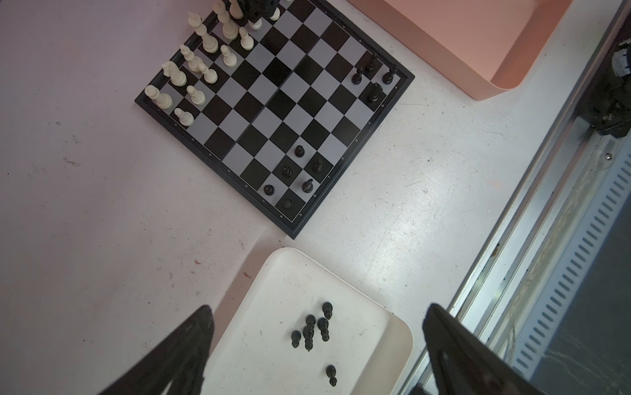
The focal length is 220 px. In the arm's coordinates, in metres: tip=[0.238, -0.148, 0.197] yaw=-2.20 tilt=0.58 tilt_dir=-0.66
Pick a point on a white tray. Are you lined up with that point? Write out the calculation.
White tray: pixel (402, 338)
Going straight down, the gripper lands at: (311, 254)
Gap right in the picture ≈ 0.105 m
Gap up in the picture ≈ -0.087 m
Picture right, in the arm's axes = (cos(yaw), sin(yaw)) = (cos(-2.20), sin(-2.20)) = (-0.589, -0.808)
Picture up, in the arm's axes = (-sin(yaw), cos(yaw)) = (0.808, -0.589)
Move = gap right × picture right + gap up × picture up = 0.105 × (-0.589, -0.808) + (-0.087) × (0.808, -0.589) = (-0.132, -0.034) m
Goal = tip + move = (0.238, -0.148) + (-0.132, -0.034) = (0.106, -0.182) m
Length of the move = √((-0.132)² + (-0.034)²) = 0.136 m
Lined up (within 0.02 m)? 0.136 ≥ 0.02, so no
